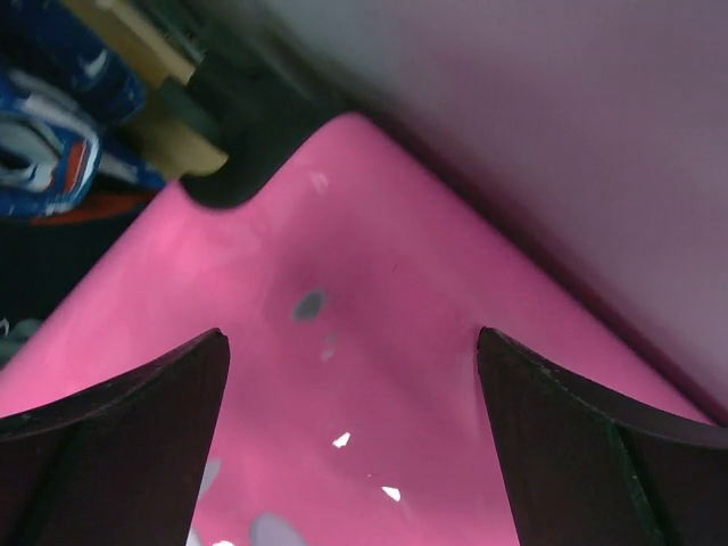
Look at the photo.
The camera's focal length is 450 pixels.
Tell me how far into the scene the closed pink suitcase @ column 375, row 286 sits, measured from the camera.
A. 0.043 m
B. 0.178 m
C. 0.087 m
B. 0.178 m
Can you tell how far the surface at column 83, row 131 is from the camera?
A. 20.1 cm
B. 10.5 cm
A. 20.1 cm
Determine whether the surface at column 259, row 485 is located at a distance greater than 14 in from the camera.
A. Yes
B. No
B. No
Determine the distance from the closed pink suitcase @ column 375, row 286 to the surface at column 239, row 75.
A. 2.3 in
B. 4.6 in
B. 4.6 in
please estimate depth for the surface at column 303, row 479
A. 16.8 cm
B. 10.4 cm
A. 16.8 cm
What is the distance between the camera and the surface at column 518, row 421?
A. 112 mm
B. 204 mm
A. 112 mm
